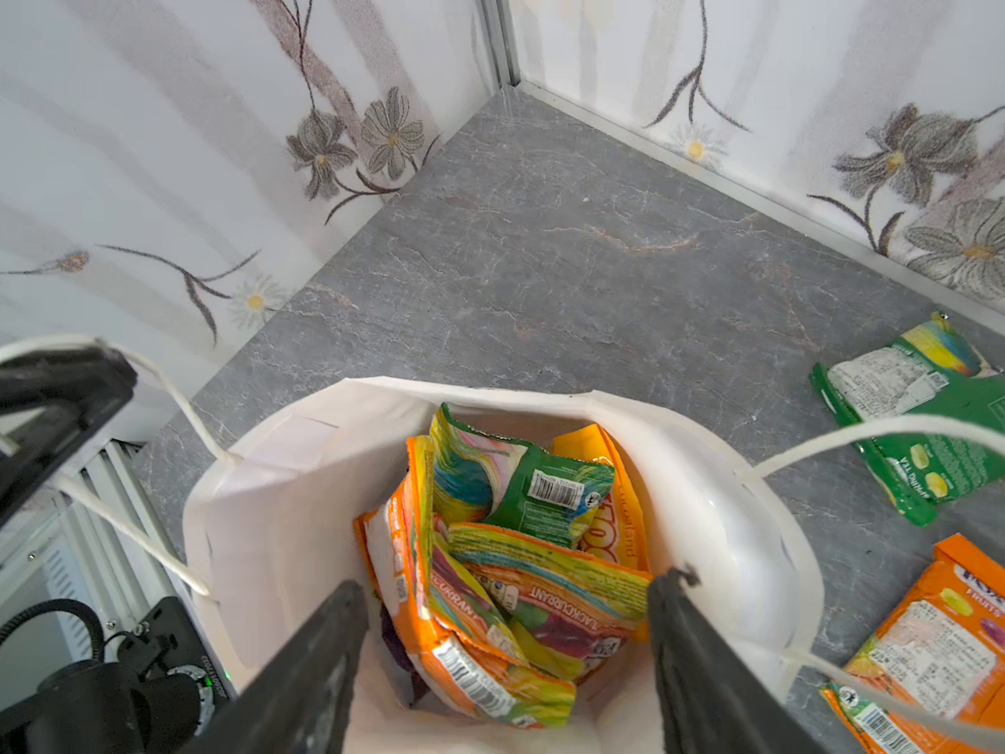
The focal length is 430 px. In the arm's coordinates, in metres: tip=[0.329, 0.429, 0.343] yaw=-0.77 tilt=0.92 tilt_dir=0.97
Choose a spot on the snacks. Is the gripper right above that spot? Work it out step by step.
Snacks: at (509, 568)
Going straight down, the gripper lands at: (553, 587)
Offset right in the image ≈ -0.021 m
Offset up in the image ≈ 0.009 m
Image right, in the arm's axes = (cos(yaw), sin(yaw)) = (cos(-0.77), sin(-0.77)) = (0.718, -0.696)
Image up, in the arm's axes = (-sin(yaw), cos(yaw)) = (0.696, 0.718)
Move = offset right × image right + offset up × image up = -0.021 × (0.718, -0.696) + 0.009 × (0.696, 0.718) = (-0.009, 0.021) m
Target = tip + move = (0.329, 0.429) + (-0.009, 0.021) = (0.320, 0.450) m
Length of the move = √((-0.009)² + 0.021²) = 0.023 m
Lined up (within 0.02 m)? 0.023 ≥ 0.02, so no
